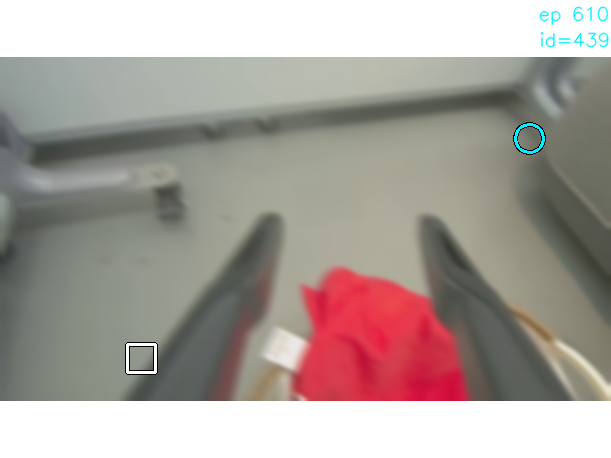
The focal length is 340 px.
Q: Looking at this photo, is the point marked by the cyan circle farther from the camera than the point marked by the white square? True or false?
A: True.
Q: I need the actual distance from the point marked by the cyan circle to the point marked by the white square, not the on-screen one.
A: About 807mm.
